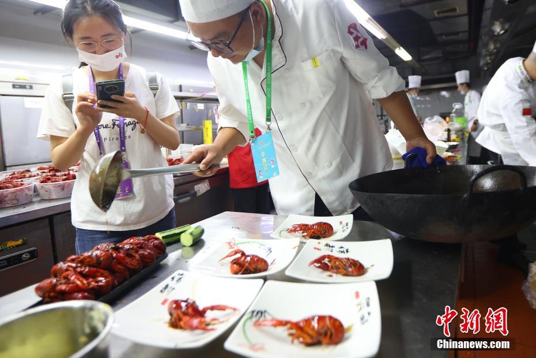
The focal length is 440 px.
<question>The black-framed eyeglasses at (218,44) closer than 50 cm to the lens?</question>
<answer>no</answer>
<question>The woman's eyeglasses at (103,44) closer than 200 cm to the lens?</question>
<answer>yes</answer>
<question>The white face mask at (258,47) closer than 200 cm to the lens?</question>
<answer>yes</answer>
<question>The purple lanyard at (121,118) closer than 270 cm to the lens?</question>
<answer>yes</answer>
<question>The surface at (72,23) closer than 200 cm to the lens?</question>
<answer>yes</answer>
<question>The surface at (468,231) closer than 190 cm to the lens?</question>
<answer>yes</answer>
